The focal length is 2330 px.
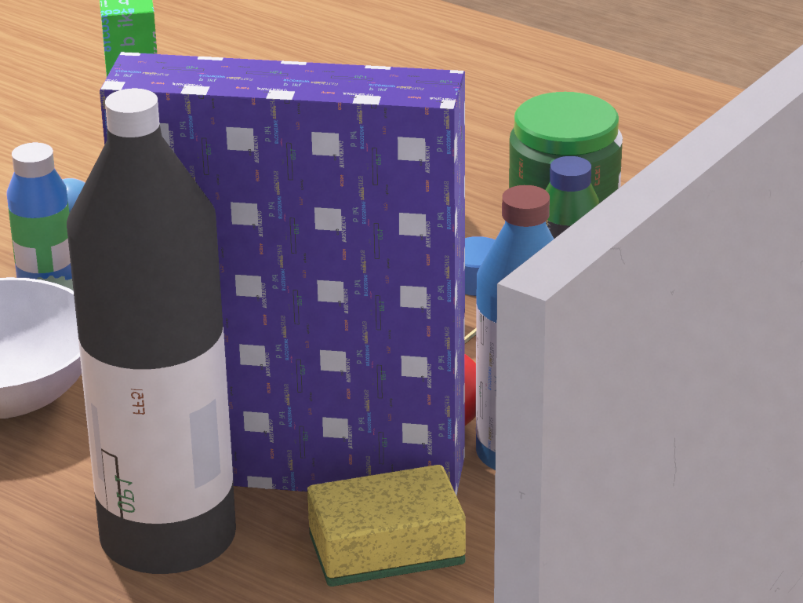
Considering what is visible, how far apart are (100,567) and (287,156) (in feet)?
0.954

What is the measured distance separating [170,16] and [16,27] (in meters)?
0.140

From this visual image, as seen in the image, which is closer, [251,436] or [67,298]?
[251,436]

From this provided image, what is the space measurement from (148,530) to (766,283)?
59.4 centimetres

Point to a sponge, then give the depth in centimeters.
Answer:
(386, 525), 144.1 centimeters

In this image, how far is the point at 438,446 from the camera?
1499 mm

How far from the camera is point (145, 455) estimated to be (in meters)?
1.416

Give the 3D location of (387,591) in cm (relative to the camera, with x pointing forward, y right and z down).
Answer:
(144.8, -0.9, 18.0)

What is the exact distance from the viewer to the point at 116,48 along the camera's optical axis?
174.4cm

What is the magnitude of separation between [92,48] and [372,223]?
0.749 m

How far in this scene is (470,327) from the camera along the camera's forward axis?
1699 mm

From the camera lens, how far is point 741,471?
1.004 m

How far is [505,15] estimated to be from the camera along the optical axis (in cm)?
416.2

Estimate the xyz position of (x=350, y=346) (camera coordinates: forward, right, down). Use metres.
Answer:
(1.467, -0.032, 0.028)

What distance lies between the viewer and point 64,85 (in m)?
2.035

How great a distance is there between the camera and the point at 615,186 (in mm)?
1769

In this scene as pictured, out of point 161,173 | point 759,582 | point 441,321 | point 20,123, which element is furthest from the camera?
point 20,123

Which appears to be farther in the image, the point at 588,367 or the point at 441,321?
the point at 441,321
